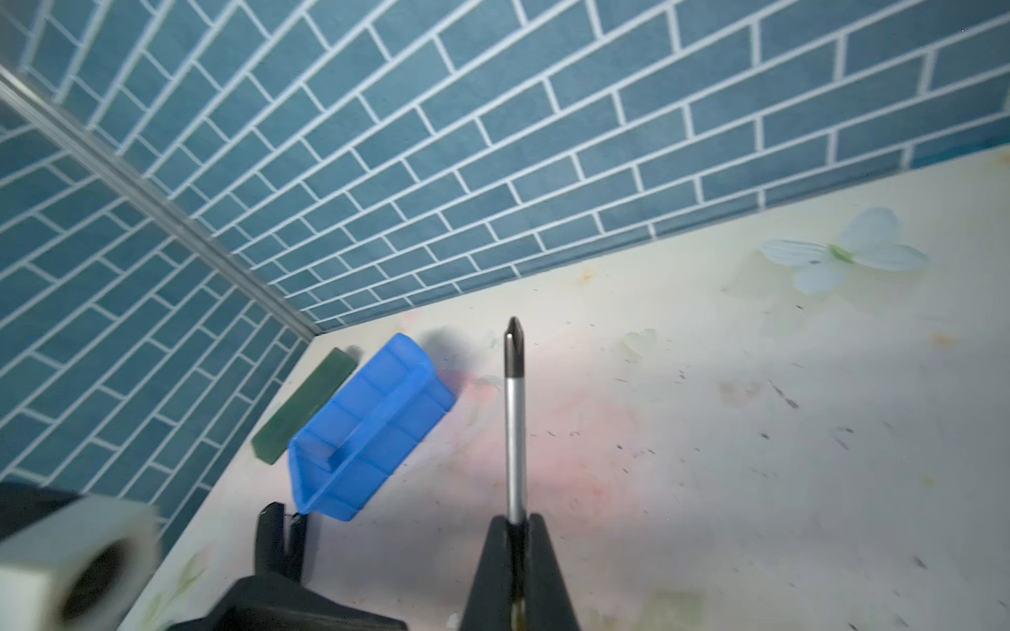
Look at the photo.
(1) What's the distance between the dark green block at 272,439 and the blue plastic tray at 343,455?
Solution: The vector from the dark green block at 272,439 to the blue plastic tray at 343,455 has a length of 17.4 centimetres.
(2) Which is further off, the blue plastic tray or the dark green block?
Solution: Looking at the blue plastic tray and the dark green block, the one further back is the dark green block.
